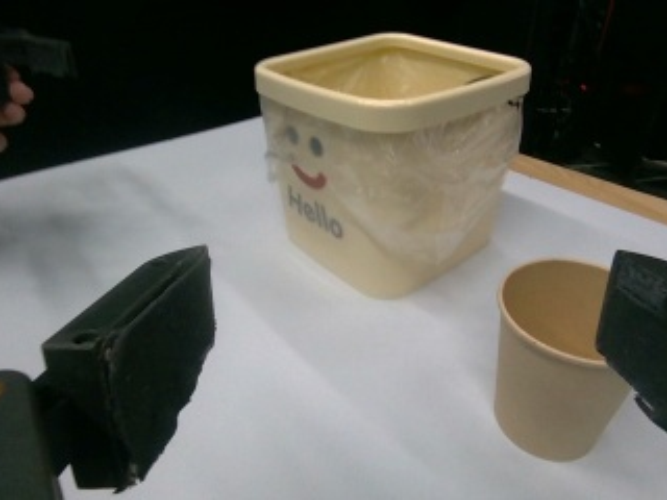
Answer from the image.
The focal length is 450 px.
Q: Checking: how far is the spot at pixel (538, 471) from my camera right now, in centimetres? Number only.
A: 21.8
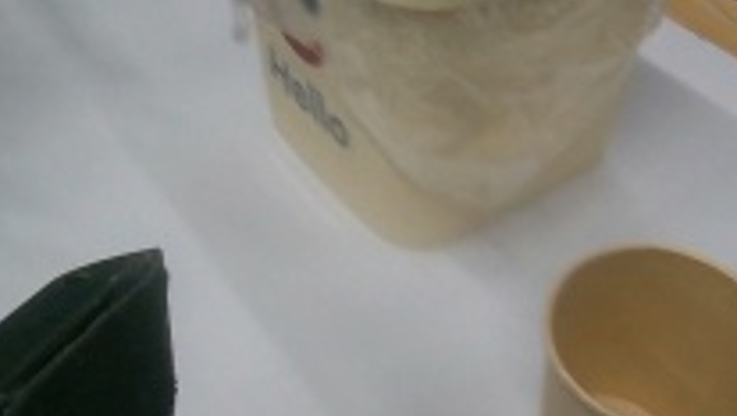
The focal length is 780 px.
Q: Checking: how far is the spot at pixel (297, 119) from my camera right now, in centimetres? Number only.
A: 38.7
